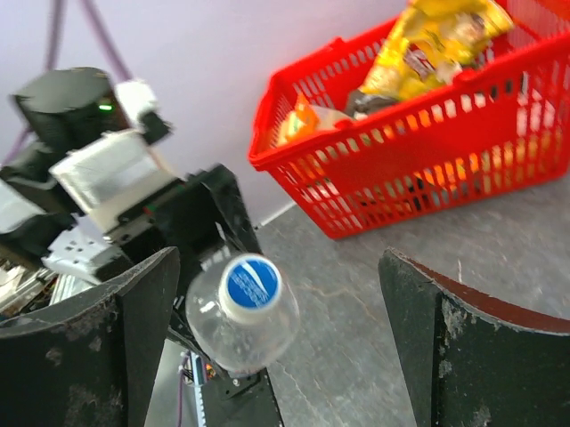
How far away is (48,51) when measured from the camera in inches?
23.02

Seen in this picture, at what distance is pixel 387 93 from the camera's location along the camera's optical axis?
616mm

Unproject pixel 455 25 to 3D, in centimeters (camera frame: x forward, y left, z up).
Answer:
(60.7, -30.3, 33.4)

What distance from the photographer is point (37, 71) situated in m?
0.59

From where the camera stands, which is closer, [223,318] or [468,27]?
[223,318]

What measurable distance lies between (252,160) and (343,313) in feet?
0.89

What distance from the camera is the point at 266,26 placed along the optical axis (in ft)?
2.18

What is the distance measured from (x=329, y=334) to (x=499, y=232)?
0.951ft

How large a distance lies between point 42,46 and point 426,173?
0.66 metres

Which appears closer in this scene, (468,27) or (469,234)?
(469,234)

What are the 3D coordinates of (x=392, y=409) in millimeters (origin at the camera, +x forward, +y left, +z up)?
(418, -131, -236)

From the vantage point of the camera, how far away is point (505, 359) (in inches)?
2.64

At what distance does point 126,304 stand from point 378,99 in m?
0.61

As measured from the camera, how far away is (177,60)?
0.65m

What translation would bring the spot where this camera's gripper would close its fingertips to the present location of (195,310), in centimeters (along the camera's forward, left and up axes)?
(5.8, 5.0, -3.9)

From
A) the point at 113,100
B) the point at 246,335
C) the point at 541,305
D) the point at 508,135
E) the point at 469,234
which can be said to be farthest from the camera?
the point at 469,234

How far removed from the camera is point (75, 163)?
170 mm

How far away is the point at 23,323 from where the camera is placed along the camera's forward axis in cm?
7.5

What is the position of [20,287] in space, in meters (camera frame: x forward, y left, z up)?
(1.171, 0.891, -0.248)

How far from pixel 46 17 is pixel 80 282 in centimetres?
73.9

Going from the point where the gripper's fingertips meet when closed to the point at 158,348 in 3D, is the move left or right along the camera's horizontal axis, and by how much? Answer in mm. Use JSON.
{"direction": "left", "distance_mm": 43}

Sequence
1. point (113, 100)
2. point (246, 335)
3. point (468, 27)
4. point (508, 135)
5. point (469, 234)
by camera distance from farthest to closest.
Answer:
point (468, 27) → point (469, 234) → point (508, 135) → point (113, 100) → point (246, 335)

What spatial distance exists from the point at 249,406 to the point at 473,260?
0.39 metres

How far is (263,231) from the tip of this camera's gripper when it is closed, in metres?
0.63

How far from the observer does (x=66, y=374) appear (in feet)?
0.23

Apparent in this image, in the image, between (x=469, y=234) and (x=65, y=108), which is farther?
(x=469, y=234)

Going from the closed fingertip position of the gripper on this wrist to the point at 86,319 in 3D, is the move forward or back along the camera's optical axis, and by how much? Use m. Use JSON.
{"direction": "back", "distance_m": 0.070}
